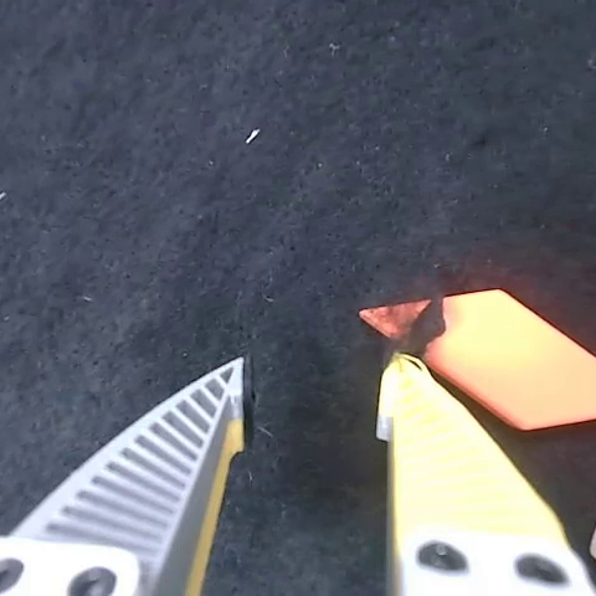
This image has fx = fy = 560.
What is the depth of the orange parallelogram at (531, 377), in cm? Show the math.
Real span ≈ 2.6 cm
Edges: (502, 418), (563, 333)
Apparent span = √((563 - 502)² + (418 - 333)²) = 105 px
Depth = focal length · real span / apparent span = 560 · 2.6 / 105 = 13.9 cm
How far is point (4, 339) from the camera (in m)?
0.143
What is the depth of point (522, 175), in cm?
14.5
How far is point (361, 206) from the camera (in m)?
0.144
